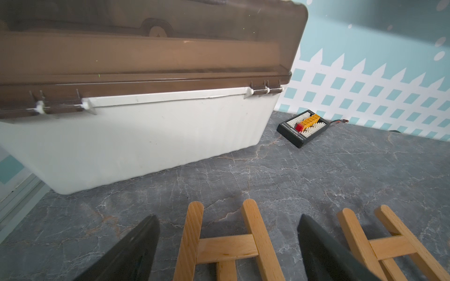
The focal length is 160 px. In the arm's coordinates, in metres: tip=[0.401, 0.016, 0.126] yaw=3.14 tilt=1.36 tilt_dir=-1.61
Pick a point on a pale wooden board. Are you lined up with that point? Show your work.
Pale wooden board: pixel (228, 248)
Going straight down, the gripper lands at: (211, 267)
Gap right in the picture ≈ 0.017 m
Gap up in the picture ≈ 0.014 m
Picture right, in the arm's axes = (cos(yaw), sin(yaw)) = (cos(3.14), sin(3.14)) = (-1.000, 0.002)
Picture up, in the arm's axes = (-sin(yaw), cos(yaw)) = (-0.002, -1.000)
Move = gap right × picture right + gap up × picture up = 0.017 × (-1.000, 0.002) + 0.014 × (-0.002, -1.000) = (-0.017, -0.014) m
Goal = tip + move = (0.401, 0.016) + (-0.017, -0.014) = (0.384, 0.002) m
Length of the move = √((-0.017)² + (-0.014)²) = 0.022 m
Lined up (within 0.02 m)? 0.022 ≥ 0.02, so no
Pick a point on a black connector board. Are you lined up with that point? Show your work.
Black connector board: pixel (285, 129)
Going straight down, the gripper lands at: (211, 267)
Gap right in the picture ≈ 0.149 m
Gap up in the picture ≈ 0.241 m
Picture right, in the arm's axes = (cos(yaw), sin(yaw)) = (cos(3.14), sin(3.14)) = (-1.000, 0.002)
Picture up, in the arm's axes = (-sin(yaw), cos(yaw)) = (-0.002, -1.000)
Move = gap right × picture right + gap up × picture up = 0.149 × (-1.000, 0.002) + 0.241 × (-0.002, -1.000) = (-0.149, -0.241) m
Goal = tip + move = (0.401, 0.016) + (-0.149, -0.241) = (0.252, -0.225) m
Length of the move = √((-0.149)² + (-0.241)²) = 0.283 m
Lined up (within 0.02 m)? 0.283 ≥ 0.02, so no
